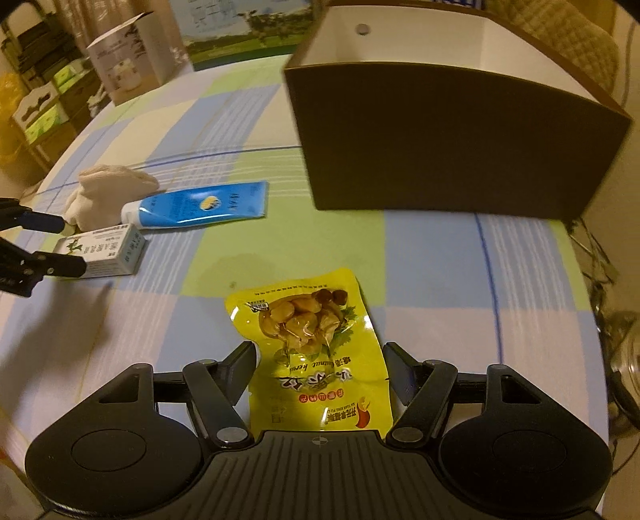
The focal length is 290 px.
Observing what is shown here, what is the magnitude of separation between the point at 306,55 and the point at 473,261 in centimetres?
18.6

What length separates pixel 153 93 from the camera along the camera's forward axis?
1.570ft

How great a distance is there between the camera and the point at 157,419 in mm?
57

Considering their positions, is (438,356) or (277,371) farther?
(438,356)

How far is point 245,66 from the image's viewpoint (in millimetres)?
454

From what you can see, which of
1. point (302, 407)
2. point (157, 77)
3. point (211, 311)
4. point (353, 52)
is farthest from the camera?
point (157, 77)

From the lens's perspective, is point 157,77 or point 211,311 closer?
point 211,311

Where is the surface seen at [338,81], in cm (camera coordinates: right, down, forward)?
(1.0, -10.5, 13.6)

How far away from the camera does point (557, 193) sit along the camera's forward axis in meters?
0.17

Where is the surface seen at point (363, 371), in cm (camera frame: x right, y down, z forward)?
(2.1, 4.4, 13.8)

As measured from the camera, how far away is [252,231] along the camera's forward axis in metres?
0.23

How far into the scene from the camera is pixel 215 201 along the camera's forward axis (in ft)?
0.81

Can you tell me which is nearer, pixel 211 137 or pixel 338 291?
pixel 338 291

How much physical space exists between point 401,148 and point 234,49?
1.685 ft

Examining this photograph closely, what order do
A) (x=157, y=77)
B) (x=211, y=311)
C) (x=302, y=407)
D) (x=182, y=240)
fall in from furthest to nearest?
(x=157, y=77) > (x=182, y=240) > (x=211, y=311) > (x=302, y=407)

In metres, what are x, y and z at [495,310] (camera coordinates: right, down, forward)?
(0.113, 0.021, 0.169)

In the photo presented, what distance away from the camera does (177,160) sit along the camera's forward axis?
309mm

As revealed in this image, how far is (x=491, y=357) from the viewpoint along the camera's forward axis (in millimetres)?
154

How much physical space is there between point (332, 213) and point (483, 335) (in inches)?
5.53

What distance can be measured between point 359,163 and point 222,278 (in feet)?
0.41

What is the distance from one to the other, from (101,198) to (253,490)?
0.994 ft

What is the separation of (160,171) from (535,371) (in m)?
0.40

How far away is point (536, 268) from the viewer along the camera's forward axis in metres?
0.18
